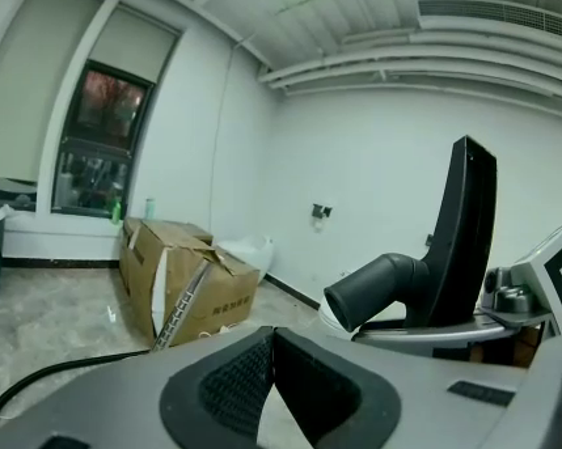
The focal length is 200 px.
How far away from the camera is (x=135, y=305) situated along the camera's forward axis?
3.517ft

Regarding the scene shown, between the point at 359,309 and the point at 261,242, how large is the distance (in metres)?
2.072

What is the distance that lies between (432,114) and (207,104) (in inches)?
88.90

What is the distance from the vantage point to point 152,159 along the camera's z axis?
160.3 cm

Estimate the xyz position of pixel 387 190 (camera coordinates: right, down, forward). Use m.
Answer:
(0.991, -0.321, 1.722)

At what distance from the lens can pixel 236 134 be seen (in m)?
2.232

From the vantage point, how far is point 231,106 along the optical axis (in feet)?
6.833

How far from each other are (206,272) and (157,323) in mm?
859

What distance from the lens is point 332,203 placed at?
2.029 metres

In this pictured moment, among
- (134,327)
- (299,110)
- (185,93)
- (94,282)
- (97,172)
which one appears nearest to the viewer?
(134,327)

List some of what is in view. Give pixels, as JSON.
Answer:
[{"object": "nozzle", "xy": [455, 241]}]

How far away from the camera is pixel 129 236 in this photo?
122.5 centimetres

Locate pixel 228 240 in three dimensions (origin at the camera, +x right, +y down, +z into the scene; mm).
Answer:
(-673, 201, 2477)

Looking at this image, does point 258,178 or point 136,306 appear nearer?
point 136,306

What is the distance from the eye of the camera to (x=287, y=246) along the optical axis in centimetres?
229.4

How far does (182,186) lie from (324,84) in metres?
2.074

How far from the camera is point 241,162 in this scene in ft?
7.796

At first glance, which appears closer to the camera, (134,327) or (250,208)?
(134,327)
